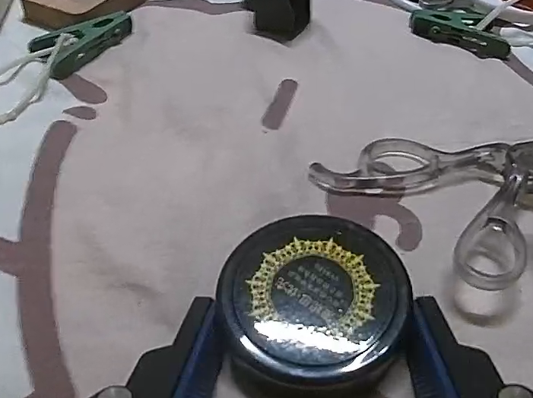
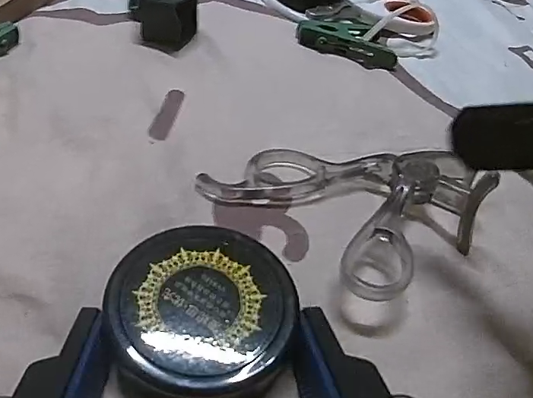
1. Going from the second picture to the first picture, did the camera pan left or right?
left
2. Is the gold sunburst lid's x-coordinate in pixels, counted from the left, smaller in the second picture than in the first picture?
yes
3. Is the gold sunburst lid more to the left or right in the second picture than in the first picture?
left
